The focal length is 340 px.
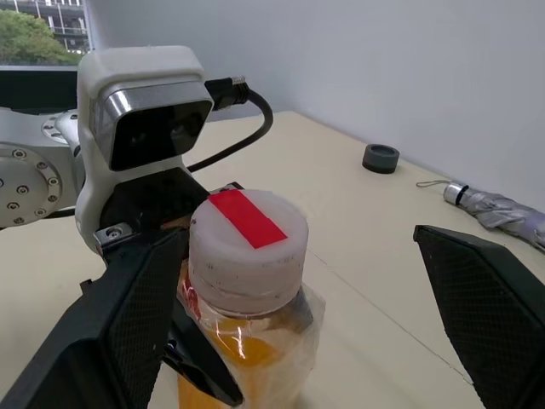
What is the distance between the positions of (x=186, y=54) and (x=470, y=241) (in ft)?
0.402

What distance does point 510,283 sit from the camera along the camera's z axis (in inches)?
2.58

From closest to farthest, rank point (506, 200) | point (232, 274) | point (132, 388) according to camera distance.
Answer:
point (132, 388)
point (232, 274)
point (506, 200)

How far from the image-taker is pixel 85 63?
12.2 centimetres

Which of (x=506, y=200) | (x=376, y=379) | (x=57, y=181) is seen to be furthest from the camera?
(x=506, y=200)

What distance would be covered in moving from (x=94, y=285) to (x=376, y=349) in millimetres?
298

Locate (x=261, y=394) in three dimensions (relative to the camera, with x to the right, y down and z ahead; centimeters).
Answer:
(-0.2, 7.3, 12.7)

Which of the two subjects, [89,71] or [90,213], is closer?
[89,71]

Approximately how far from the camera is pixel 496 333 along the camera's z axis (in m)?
0.067

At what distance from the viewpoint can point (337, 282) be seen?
377 mm

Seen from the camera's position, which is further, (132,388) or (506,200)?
(506,200)

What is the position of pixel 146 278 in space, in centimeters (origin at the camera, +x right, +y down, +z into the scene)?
(-2.6, 1.6, 7.2)

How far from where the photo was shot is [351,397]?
264 millimetres

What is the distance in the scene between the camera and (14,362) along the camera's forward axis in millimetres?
266

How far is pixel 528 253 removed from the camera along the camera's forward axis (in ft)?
1.519

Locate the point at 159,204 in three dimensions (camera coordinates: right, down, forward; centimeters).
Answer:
(-5.1, 0.0, 15.9)

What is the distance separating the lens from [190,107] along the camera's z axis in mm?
134

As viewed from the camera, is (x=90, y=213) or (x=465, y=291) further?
(x=90, y=213)

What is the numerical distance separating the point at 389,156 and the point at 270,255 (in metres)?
0.592

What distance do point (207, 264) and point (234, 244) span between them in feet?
0.037

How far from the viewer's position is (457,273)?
8.1 cm

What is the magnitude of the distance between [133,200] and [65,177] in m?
0.074
